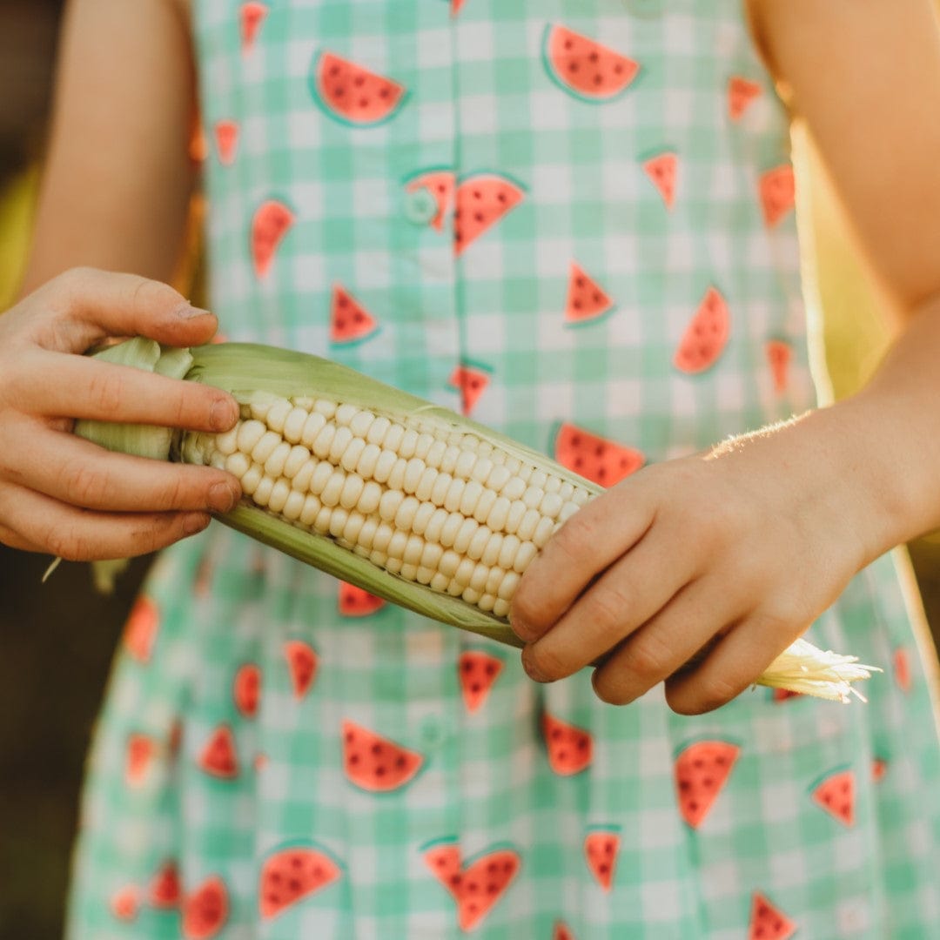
> wondering how long the corn cob @ (386, 491) is
1: 12 centimetres
2: 22 centimetres
2
> Teleop here, how wide is the corn cob @ (386, 491) so I can set the jaws?
1: 16 centimetres
2: 5 centimetres
3: 7 centimetres
4: 11 centimetres
2
> real length of the green corn husk @ (397, 406)?
1: 36 centimetres
2: 22 centimetres
2
> how wide would u say the green corn husk @ (397, 406) is
1: 5 centimetres
2: 4 centimetres
1
> Report the depth value at the corn cob @ (386, 491).
1: 85 centimetres
2: 42 centimetres
3: 174 centimetres
4: 355 centimetres
2
> Tell me the distance from the viewpoint to the green corn husk @ (397, 406).
1: 65 centimetres
2: 43 centimetres
3: 28 centimetres
4: 18 centimetres
2
